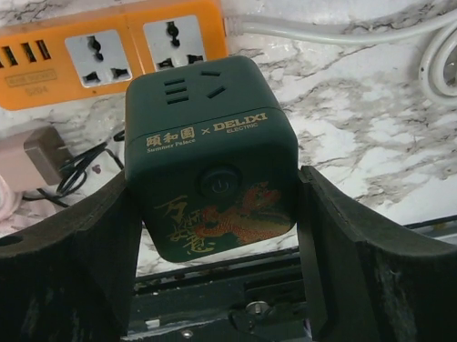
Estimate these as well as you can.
<question>If the camera had to dodge the orange power strip at 78,55, which way should it dodge, left or right?
a) left
b) right</question>
<answer>b)</answer>
<question>Sweeping across the picture rightward, which of the dark green socket cube at 212,144 or the orange power strip at 78,55 gets touched last?
a) the orange power strip
b) the dark green socket cube</question>
<answer>b)</answer>
<question>Viewing this photo on a small screen that starts at the top and scrolls down, which of the dark green socket cube at 212,144 or the orange power strip at 78,55 comes into view first?
a) the orange power strip
b) the dark green socket cube</question>
<answer>a)</answer>
<question>Does reaching the dark green socket cube at 212,144 with the camera take a longer move than reaching the orange power strip at 78,55?
a) no
b) yes</question>
<answer>a)</answer>
